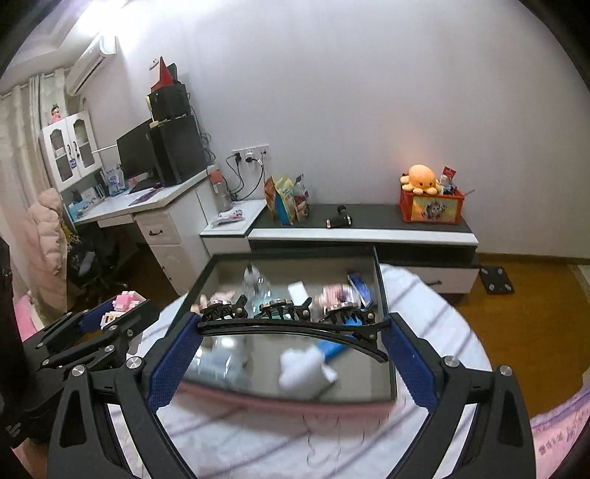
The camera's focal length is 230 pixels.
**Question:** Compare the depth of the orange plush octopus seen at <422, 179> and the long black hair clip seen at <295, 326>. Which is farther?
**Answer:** The orange plush octopus is more distant.

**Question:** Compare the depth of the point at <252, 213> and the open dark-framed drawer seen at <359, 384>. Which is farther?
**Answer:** The point at <252, 213> is more distant.

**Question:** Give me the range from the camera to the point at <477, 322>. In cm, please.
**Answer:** About 87.2 centimeters from the camera.

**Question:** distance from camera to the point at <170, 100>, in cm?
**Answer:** Maybe 90.5 centimeters.

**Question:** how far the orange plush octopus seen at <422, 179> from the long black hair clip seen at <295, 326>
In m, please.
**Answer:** Around 1.071 meters.

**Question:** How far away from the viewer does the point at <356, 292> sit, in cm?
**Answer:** 31.5 centimeters, roughly.

